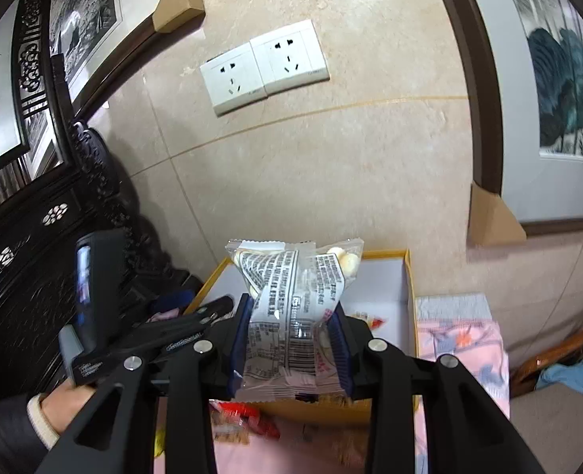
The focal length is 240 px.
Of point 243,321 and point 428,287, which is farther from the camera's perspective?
point 428,287

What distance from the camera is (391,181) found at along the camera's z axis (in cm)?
30.4

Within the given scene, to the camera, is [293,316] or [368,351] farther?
[293,316]

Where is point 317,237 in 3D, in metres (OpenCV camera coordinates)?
(0.042, 0.001, 0.391)

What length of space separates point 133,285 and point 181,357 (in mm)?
544

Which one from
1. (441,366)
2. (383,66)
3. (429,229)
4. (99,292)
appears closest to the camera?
(441,366)

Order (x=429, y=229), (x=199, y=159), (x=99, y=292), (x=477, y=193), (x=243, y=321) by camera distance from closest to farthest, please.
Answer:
1. (x=243, y=321)
2. (x=99, y=292)
3. (x=477, y=193)
4. (x=429, y=229)
5. (x=199, y=159)

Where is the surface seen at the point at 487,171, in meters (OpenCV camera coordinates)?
(0.235, -0.079, 0.215)

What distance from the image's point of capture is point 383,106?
0.252m

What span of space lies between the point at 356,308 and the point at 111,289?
0.375 meters

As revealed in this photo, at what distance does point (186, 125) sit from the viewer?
13.43 inches

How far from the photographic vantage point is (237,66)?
0.870ft

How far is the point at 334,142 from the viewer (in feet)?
0.978

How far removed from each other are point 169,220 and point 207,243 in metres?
0.102

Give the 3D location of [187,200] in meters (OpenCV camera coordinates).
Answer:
(-0.196, -0.068, 0.430)

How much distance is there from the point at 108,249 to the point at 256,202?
0.271 meters

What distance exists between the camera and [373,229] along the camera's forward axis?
0.352 meters

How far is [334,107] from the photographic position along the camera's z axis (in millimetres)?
272

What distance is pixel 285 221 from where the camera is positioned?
0.391 meters

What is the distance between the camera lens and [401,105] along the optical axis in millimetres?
244

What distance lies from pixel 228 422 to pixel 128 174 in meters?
0.512

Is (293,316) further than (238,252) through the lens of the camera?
No

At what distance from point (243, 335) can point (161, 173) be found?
42.9 cm
